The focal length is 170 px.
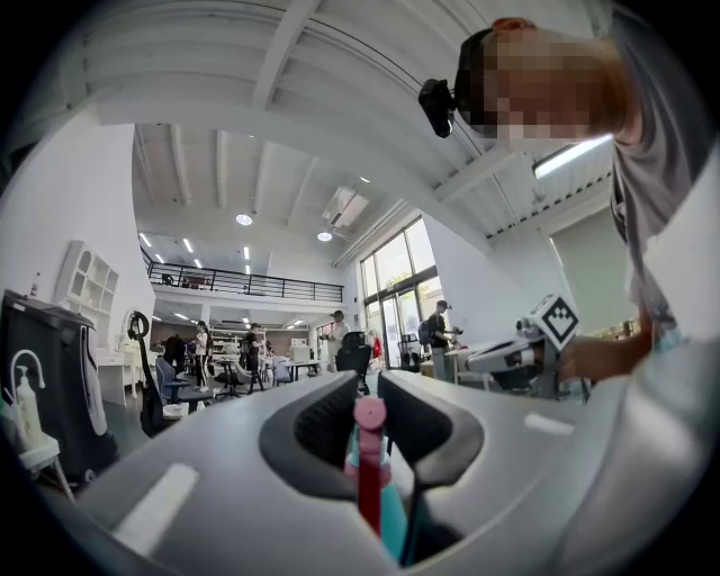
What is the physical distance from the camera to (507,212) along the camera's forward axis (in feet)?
7.071

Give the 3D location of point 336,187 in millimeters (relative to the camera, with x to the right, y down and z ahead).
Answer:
(-927, -3376, 5179)

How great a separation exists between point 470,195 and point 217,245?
886.2 centimetres

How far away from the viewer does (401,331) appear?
5.154 metres

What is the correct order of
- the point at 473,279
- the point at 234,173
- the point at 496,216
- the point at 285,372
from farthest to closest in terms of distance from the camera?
the point at 234,173 > the point at 473,279 > the point at 285,372 > the point at 496,216

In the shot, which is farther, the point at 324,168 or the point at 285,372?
the point at 324,168

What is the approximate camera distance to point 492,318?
282.5 cm

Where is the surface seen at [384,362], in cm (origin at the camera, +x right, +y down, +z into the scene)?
(67.3, 259.1, 557.6)

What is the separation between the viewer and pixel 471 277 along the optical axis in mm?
3236

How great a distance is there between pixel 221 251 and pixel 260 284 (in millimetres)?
3044

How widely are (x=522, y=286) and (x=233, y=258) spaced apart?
1042.5 cm

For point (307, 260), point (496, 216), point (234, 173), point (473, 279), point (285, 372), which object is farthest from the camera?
point (307, 260)

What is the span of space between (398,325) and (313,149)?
16.257 ft

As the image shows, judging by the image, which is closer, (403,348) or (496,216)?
(496,216)

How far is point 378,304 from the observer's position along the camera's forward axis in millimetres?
6112

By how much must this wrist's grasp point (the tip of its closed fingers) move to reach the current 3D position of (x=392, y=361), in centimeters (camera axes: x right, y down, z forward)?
(90.1, 240.1, 524.4)

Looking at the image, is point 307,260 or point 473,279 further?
point 307,260

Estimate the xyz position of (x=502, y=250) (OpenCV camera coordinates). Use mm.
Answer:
(2654, -728, 2727)

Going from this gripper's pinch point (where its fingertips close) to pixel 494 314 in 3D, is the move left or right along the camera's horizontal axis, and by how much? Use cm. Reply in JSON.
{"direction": "right", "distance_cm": 248.8}

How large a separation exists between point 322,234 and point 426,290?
4036 mm

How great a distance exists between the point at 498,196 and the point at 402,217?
3442 millimetres

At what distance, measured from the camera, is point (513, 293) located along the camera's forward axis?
2.531m

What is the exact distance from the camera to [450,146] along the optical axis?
1.268 metres

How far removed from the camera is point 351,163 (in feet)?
3.935

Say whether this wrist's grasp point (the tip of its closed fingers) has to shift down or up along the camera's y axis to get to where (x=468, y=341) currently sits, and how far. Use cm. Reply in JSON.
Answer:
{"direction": "down", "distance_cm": 107.4}

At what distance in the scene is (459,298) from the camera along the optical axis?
3.433 m

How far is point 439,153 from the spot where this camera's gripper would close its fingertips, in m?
2.002
